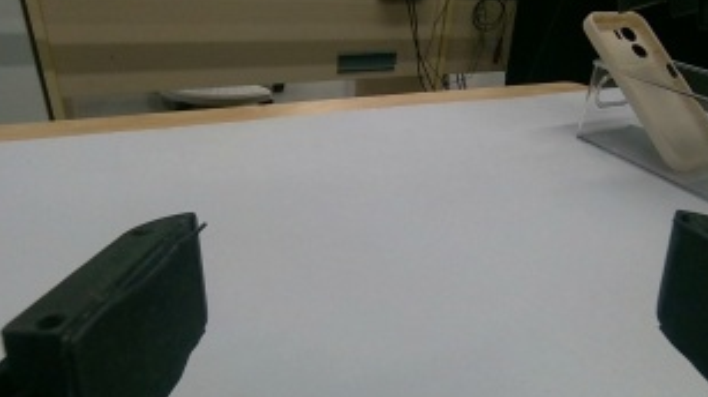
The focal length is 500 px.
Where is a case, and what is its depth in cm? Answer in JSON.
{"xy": [653, 88], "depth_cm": 45.3}
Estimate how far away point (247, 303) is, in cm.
23.9
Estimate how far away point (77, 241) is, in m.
0.27
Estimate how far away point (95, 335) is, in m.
0.06
